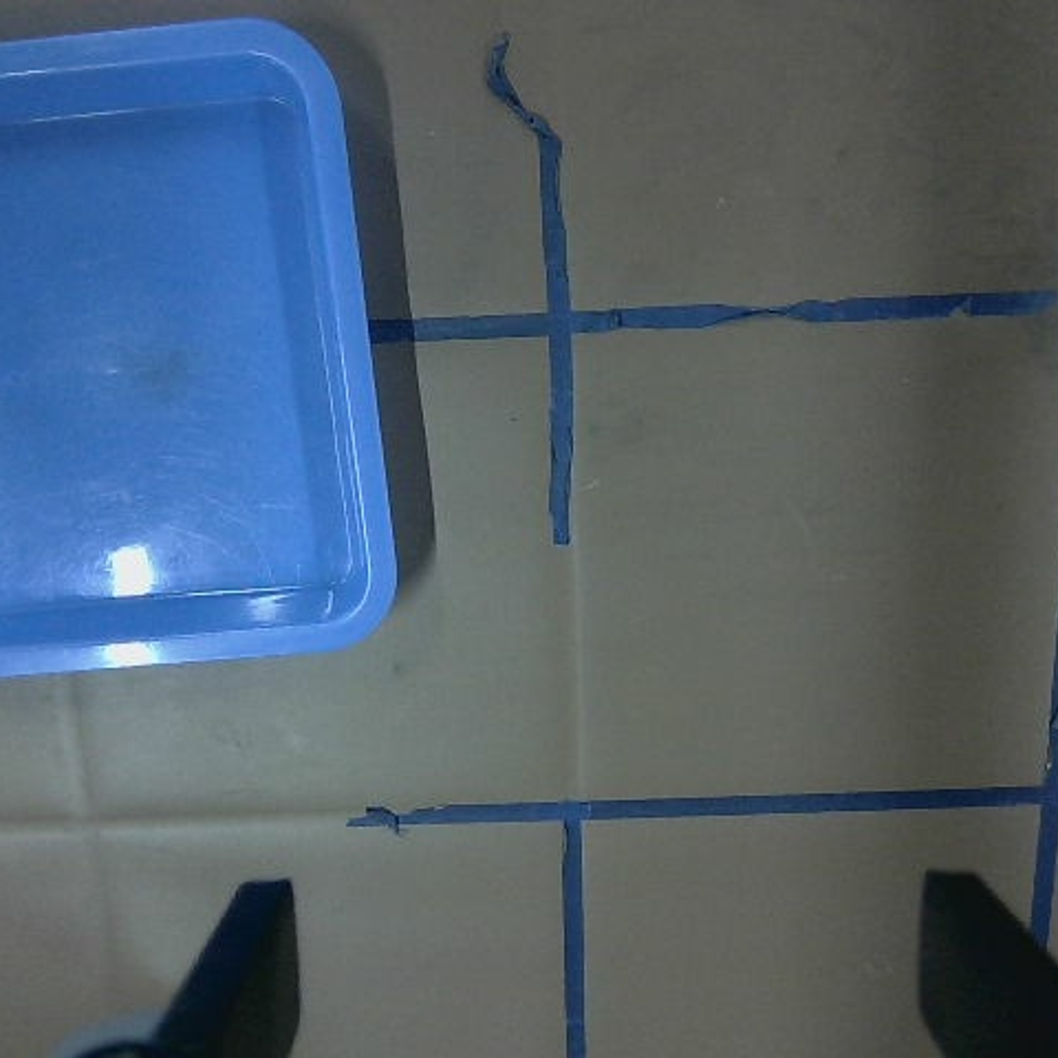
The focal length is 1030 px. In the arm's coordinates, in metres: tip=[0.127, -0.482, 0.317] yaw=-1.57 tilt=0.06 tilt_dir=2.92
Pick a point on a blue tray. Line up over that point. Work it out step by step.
Blue tray: at (98, 428)
Spot straight below the gripper: (563, 535)
Gap right in the image ≈ -0.213 m
Gap up in the image ≈ 0.053 m
Image right, in the arm's axes = (cos(yaw), sin(yaw)) = (cos(-1.57), sin(-1.57)) = (0.001, -1.000)
Image up, in the arm's axes = (-sin(yaw), cos(yaw)) = (1.000, 0.001)
Move = gap right × image right + gap up × image up = -0.213 × (0.001, -1.000) + 0.053 × (1.000, 0.001) = (0.053, 0.213) m
Target = tip + move = (0.127, -0.482) + (0.053, 0.213) = (0.180, -0.269) m
Distance to move = √(0.053² + 0.213²) = 0.219 m
Lined up already (within 0.02 m)? 0.219 ≥ 0.02, so no
